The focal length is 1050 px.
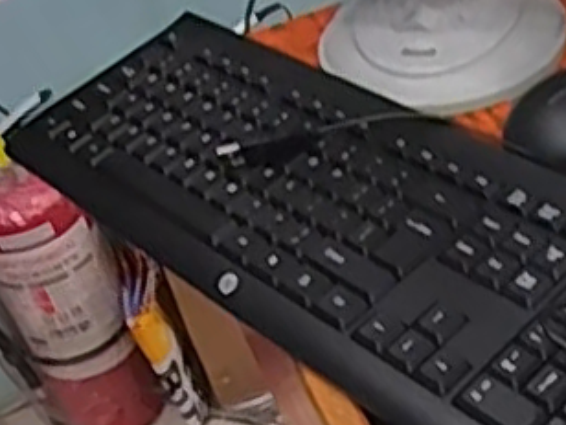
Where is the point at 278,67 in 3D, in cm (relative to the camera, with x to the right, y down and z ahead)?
(-0.2, -8.4, 62.2)

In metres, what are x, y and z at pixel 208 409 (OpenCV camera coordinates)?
(-0.102, 0.274, 1.470)

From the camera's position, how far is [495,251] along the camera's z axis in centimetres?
46.4

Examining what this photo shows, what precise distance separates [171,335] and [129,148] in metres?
0.792

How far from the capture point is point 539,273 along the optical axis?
44.7 cm

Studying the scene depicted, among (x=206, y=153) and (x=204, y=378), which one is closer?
(x=206, y=153)

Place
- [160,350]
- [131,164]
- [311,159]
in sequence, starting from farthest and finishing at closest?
[160,350]
[131,164]
[311,159]

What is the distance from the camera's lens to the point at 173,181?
0.578m

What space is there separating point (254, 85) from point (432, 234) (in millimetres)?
180

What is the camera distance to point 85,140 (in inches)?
24.42

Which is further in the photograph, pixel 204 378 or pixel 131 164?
pixel 204 378

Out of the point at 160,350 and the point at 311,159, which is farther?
the point at 160,350

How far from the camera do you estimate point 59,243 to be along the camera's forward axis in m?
1.313

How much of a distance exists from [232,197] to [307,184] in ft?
0.133

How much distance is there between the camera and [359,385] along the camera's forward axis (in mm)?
448

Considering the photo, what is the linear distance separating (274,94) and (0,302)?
2.944ft

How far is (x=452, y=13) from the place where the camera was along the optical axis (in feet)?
1.991

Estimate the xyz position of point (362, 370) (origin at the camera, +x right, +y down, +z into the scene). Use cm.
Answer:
(3.4, 6.8, 44.9)

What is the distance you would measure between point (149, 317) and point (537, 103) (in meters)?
0.905

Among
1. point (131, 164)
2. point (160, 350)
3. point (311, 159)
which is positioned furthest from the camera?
point (160, 350)

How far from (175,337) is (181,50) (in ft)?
2.505

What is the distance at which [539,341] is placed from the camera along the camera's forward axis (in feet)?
1.374

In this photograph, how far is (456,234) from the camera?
480 mm
